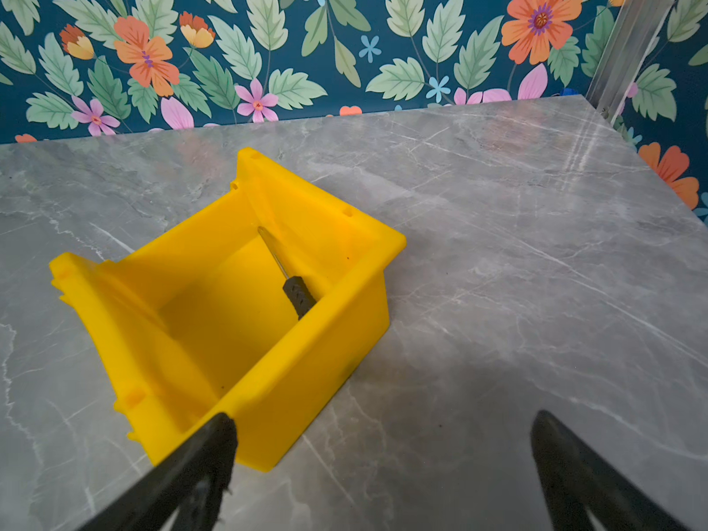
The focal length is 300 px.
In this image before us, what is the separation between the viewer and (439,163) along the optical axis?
12.02 inches

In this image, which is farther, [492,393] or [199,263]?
[199,263]

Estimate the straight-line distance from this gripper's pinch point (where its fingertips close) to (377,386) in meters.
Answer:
0.085

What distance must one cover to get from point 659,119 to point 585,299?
23.3 cm

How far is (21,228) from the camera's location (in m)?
0.328

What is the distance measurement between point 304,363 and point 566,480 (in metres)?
0.097

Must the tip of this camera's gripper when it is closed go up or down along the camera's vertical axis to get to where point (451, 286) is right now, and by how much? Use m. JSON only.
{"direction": "up", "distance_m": 0.034}

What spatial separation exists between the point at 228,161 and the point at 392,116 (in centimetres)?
21.3

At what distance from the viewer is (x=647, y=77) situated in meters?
0.286

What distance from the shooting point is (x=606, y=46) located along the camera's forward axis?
12.87 inches

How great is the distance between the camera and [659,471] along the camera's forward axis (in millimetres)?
134

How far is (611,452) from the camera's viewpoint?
0.142m

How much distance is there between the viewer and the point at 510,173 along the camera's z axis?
0.280 metres

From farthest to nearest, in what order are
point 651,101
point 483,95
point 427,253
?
point 483,95
point 651,101
point 427,253

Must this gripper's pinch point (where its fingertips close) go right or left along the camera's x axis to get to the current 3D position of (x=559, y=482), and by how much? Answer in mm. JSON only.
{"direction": "right", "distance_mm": 50}

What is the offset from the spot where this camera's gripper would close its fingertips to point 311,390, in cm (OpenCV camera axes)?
(-2.6, 1.1, 5.7)

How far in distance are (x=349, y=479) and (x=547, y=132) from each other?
36.5 centimetres

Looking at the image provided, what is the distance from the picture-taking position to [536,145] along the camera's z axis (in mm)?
305

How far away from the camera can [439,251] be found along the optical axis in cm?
23.3

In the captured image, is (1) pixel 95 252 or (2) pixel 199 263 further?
(1) pixel 95 252

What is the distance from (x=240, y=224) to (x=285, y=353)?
0.168 meters

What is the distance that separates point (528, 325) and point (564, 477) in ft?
0.420

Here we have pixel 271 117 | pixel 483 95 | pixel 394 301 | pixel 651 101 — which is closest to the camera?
pixel 394 301

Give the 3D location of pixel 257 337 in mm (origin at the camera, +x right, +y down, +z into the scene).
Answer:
(-64, 46, 207)

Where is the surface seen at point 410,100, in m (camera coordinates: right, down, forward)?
(0.077, -0.205, 0.387)

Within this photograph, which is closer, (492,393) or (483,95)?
(492,393)

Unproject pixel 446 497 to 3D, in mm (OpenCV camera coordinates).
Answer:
(44, 103, 142)
